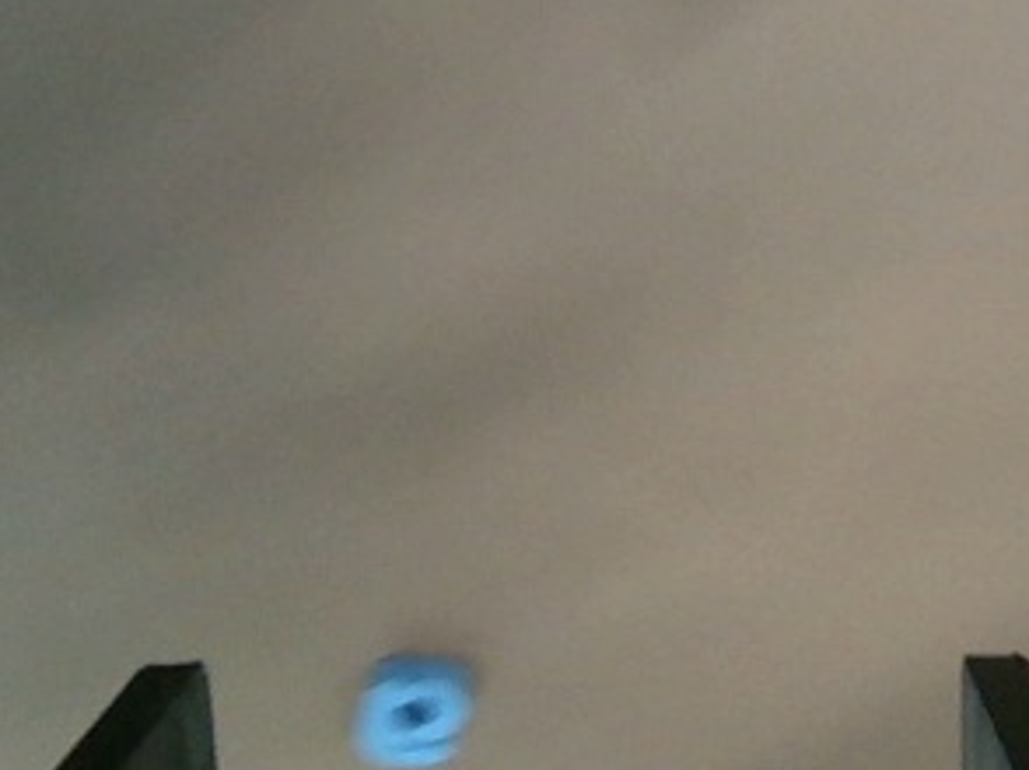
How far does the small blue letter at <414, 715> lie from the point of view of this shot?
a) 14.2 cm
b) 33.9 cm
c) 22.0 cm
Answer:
b
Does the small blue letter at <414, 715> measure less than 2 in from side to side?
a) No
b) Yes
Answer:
b
